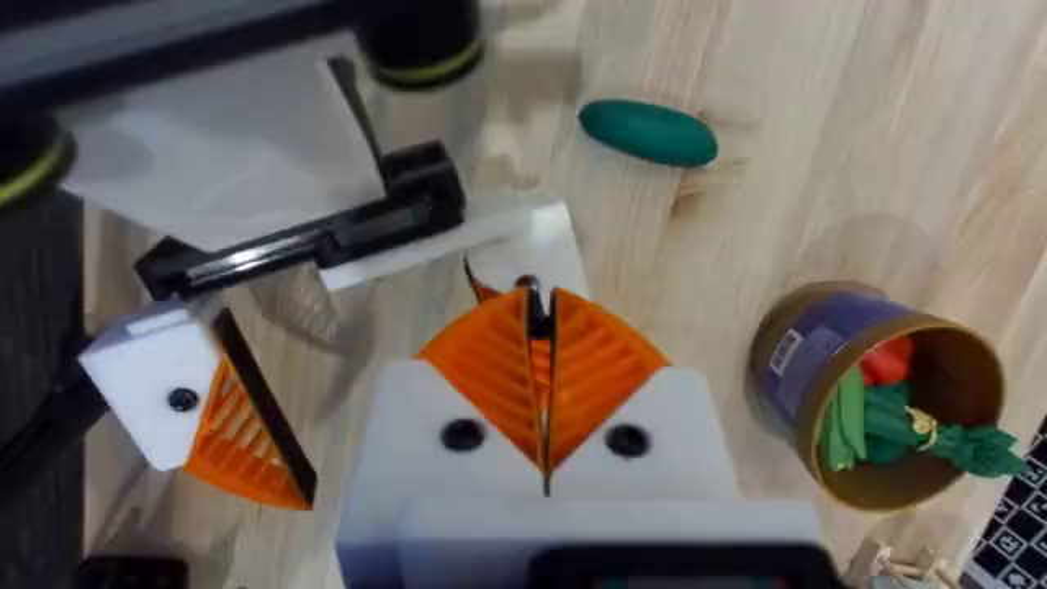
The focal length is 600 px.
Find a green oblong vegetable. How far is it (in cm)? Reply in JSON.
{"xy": [650, 131], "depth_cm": 36.0}
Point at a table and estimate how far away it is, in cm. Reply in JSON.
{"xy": [916, 149], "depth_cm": 42.8}
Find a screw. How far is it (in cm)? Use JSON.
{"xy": [535, 311], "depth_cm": 20.7}
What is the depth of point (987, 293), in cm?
48.1
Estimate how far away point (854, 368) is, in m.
0.39
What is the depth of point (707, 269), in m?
0.43
